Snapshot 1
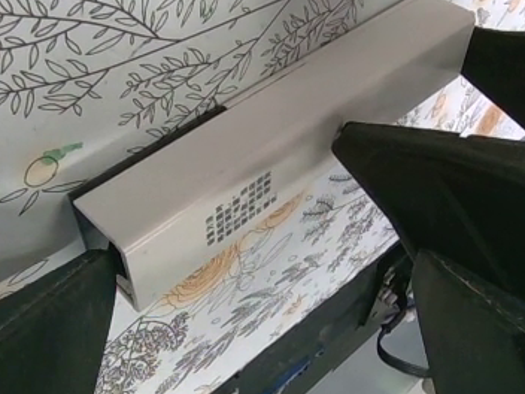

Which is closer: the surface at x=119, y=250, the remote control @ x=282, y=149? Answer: Looking at the surface at x=119, y=250 and the remote control @ x=282, y=149, the camera sits closer to the surface at x=119, y=250.
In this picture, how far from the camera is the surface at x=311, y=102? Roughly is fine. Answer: The depth of the surface at x=311, y=102 is 17 cm.
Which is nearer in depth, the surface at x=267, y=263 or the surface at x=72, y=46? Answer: Of the surface at x=267, y=263 and the surface at x=72, y=46, the shallower in depth is the surface at x=72, y=46.
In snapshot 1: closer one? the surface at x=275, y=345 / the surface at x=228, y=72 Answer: Measured from the camera, the closer of the surface at x=275, y=345 and the surface at x=228, y=72 is the surface at x=228, y=72.
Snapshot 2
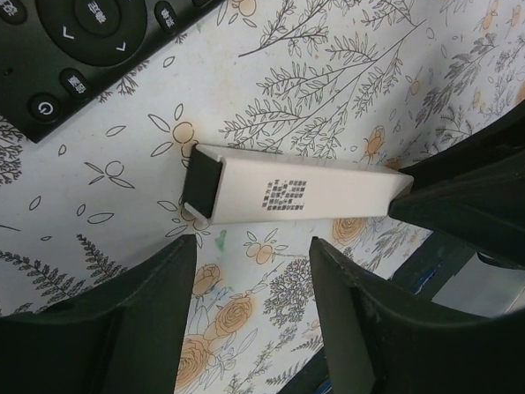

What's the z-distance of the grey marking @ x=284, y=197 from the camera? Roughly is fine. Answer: From the viewpoint of this photo, the grey marking @ x=284, y=197 is 16 cm away.
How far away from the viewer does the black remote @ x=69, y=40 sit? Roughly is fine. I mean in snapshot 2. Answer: In camera coordinates, the black remote @ x=69, y=40 has a depth of 10 cm.
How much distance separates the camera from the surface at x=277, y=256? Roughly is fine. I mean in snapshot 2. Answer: The distance between the lens and the surface at x=277, y=256 is 21 cm.
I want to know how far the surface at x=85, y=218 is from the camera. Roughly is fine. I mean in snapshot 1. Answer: As far as I can tell, the surface at x=85, y=218 is 14 cm from the camera.
